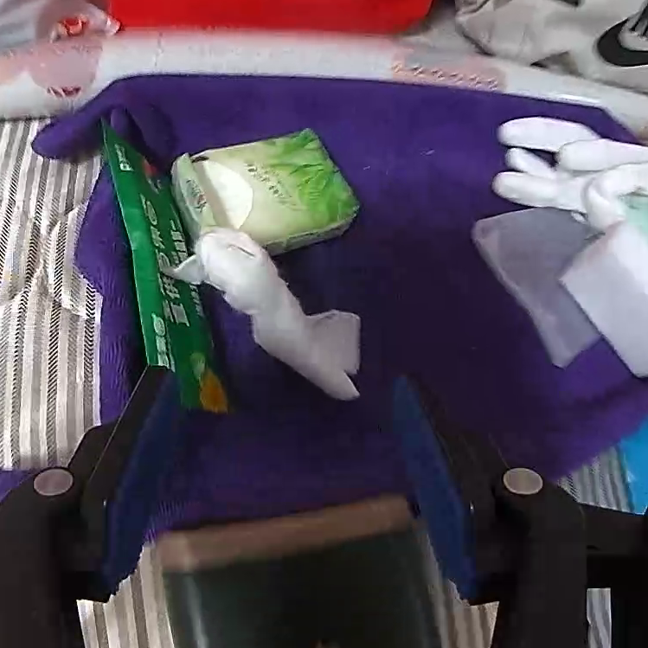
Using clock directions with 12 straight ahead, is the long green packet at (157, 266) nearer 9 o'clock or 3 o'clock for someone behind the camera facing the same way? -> 9 o'clock
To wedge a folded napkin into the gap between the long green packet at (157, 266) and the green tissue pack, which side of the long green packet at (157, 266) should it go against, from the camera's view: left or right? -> right
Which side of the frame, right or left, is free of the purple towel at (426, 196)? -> left
